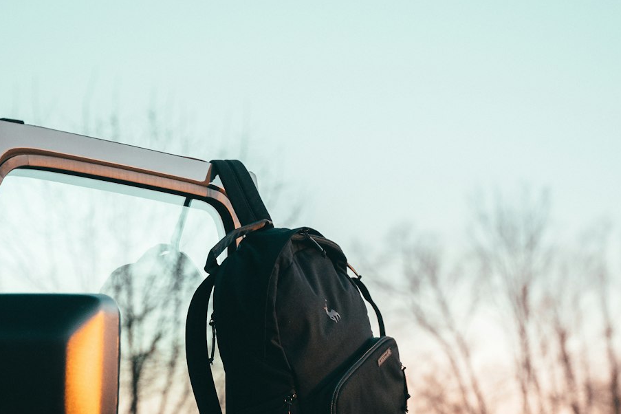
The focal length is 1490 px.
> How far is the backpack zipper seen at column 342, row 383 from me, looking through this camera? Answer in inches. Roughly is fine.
Roughly 89 in from the viewpoint.
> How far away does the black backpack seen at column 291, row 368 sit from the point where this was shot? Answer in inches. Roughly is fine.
Estimated at 88 in.
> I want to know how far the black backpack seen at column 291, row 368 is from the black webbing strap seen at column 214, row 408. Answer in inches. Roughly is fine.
That's roughly 6 in.
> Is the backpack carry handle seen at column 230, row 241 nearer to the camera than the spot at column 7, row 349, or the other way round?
Going with the spot at column 7, row 349.
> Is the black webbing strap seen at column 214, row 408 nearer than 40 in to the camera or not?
no
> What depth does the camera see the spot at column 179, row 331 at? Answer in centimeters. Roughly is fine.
The camera is 242 cm from the spot at column 179, row 331.
